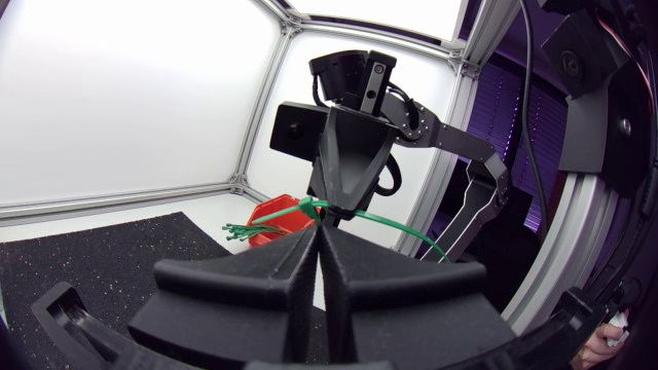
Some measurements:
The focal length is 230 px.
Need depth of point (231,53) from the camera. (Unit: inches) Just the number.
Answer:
28.1
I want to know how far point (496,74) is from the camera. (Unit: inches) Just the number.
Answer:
76.2
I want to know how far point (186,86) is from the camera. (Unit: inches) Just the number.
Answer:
24.0
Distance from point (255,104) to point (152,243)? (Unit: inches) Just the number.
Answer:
26.7
